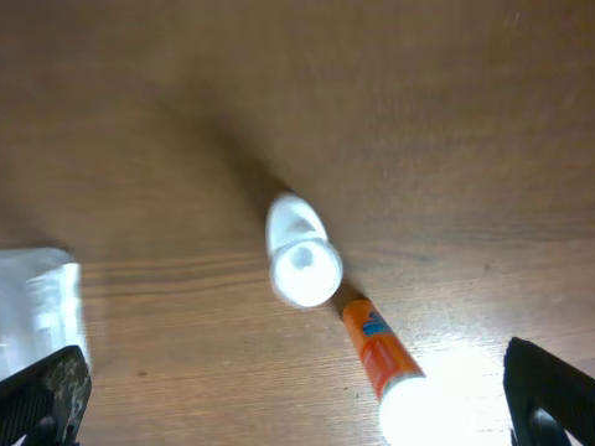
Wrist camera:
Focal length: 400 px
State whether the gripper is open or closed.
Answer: Open
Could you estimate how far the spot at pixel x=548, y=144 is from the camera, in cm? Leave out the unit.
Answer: 31.8
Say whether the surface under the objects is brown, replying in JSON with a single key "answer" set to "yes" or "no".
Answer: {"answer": "yes"}
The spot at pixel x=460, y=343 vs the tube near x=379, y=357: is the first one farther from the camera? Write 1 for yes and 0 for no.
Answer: 1
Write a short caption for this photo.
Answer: Small items on a wooden surface
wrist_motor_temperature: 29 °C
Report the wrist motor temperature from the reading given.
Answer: 29 °C
